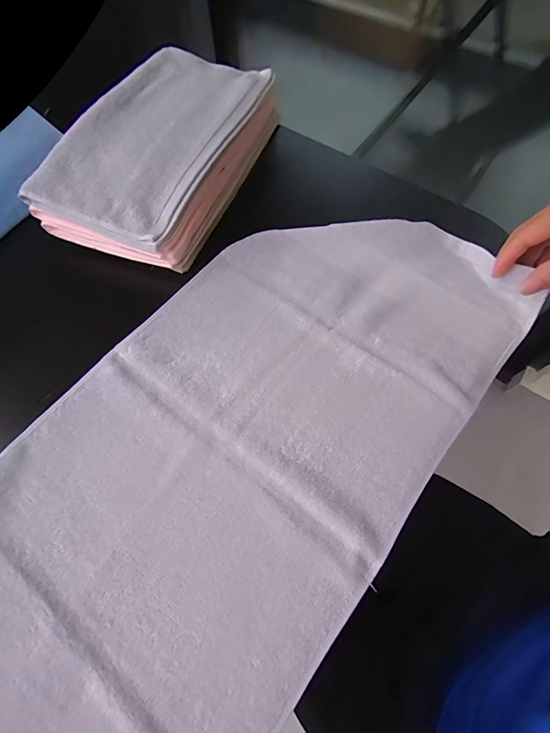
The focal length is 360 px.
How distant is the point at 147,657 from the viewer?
27.2 centimetres

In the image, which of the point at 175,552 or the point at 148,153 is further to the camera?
the point at 148,153

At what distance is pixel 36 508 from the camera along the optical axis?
1.051 ft

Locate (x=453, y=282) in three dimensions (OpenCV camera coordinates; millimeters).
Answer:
(207, -97, 415)

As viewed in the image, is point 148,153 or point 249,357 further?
point 148,153

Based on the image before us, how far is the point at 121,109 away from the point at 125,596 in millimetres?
548

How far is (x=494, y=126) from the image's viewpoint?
56.87 inches

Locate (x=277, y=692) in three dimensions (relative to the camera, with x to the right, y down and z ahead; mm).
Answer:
(2, 238, 261)

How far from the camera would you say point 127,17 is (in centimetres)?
86.2

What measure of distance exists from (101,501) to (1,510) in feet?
0.284

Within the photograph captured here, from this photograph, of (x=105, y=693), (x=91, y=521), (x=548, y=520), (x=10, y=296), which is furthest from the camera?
(x=548, y=520)

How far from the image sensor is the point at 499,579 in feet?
1.511

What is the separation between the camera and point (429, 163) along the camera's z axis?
5.425ft

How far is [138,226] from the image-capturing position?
15.55 inches

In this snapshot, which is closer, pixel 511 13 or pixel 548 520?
pixel 548 520

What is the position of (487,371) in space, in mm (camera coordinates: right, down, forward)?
(220, 5, 370)

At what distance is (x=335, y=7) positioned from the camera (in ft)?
6.283

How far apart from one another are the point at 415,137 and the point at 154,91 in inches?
59.45

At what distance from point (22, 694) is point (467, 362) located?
46.9 cm

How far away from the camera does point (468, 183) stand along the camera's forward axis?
5.471ft

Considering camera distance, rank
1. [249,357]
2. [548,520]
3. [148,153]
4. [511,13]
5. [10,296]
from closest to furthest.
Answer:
[249,357] → [148,153] → [10,296] → [548,520] → [511,13]

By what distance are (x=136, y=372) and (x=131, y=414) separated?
0.045 metres

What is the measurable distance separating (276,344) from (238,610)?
0.791ft
